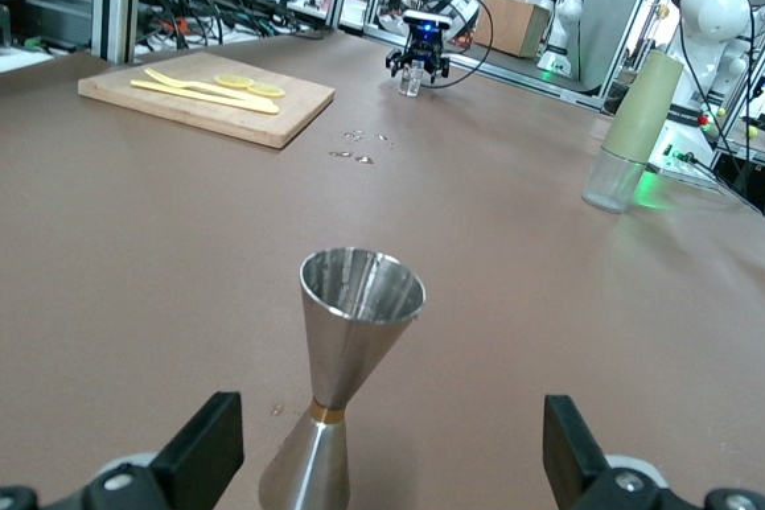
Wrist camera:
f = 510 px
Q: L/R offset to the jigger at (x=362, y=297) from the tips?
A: Left: 15 mm
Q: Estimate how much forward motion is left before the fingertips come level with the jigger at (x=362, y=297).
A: 42 mm
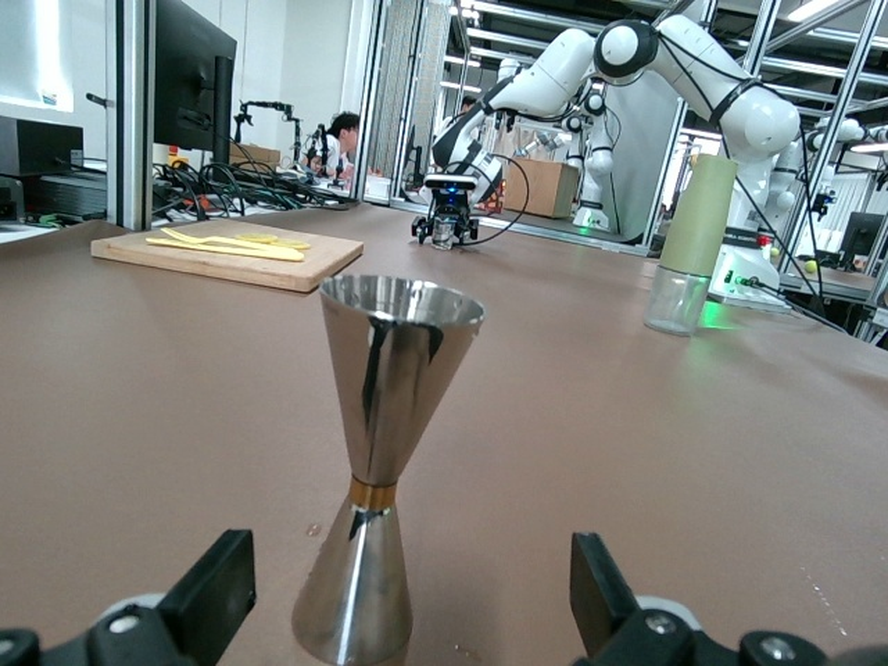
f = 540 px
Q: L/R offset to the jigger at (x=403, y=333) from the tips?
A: Left: 1 mm
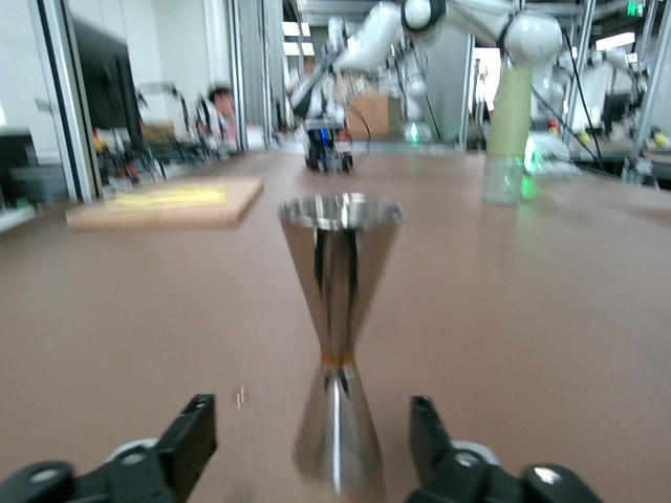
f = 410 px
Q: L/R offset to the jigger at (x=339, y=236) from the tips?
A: Right: 10 mm
